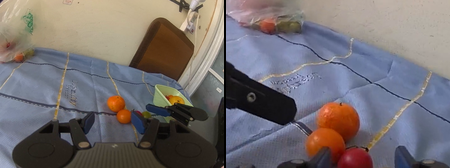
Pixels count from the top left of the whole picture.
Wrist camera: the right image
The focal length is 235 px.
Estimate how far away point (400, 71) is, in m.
0.394
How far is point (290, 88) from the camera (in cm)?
27.9
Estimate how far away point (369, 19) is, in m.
0.439
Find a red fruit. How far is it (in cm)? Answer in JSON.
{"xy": [355, 166], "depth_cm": 16.6}
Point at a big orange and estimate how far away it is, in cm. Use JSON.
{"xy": [339, 121], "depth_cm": 20.2}
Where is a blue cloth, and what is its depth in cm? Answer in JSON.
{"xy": [234, 135], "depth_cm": 18.7}
